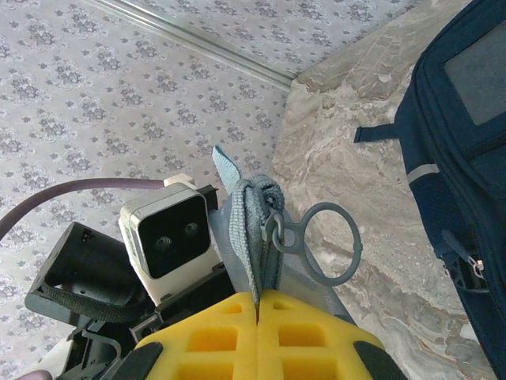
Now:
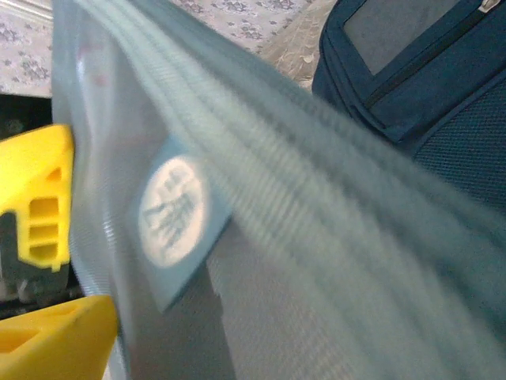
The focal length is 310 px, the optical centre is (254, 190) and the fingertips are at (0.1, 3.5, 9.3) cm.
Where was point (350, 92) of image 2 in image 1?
[447, 137]
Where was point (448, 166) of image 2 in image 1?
out of view
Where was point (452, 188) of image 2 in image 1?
out of view
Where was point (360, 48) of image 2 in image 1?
[463, 93]
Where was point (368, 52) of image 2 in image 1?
[472, 99]
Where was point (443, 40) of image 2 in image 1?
out of view
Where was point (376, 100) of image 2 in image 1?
[479, 154]
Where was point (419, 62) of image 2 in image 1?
out of view
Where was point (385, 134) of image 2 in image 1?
[486, 193]
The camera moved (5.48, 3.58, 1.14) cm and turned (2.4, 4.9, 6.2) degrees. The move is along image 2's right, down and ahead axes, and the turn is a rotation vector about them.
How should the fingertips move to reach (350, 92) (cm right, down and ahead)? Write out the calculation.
Same point in image 1: (447, 137)
Lens distortion: small
With the camera's turn undone = (447, 137) rotated by (-2.4, -4.9, -6.2) degrees = (405, 134)
Parallax in x = 405 - 350 = 55 px
Pixels from centre = 405 - 254 = 151 px
Depth = (focal length × move right - pixels from centre × move ahead) / parallax = (310 × 5.48 - 151 × 1.14) / 55 = (1698.8 - 172.14) / 55 = 1526.66 / 55 = 27.8 cm
Right of the camera = (x - centre x) × depth / focal length = (350 - 254) × 27.8 / 310 = 8.6 cm
Down from the camera = (y - centre y) × depth / focal length = (92 - 190) × 27.8 / 310 = -8.8 cm
From the fingertips = (right, down, depth) - fingertips = (8.6, -8.8, 27.8) - (0.1, 3.5, 9.3) = (8.5, -12.3, 18.5) cm
Would the fingertips close on that exact spot? no
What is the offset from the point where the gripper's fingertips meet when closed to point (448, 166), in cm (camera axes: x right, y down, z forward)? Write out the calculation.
Same point in image 1: out of view, so can't triangulate
Depth by eye ≈ 18.8 cm
Right of the camera = (x - centre x) × depth / focal length = (448 - 254) × 18.8 / 310 = 11.8 cm
Down from the camera = (y - centre y) × depth / focal length = (166 - 190) × 18.8 / 310 = -1.5 cm
From the fingertips = (right, down, depth) - fingertips = (11.8, -1.5, 18.8) - (0.1, 3.5, 9.3) = (11.7, -5.0, 9.5) cm
Would the fingertips close on that exact spot? no
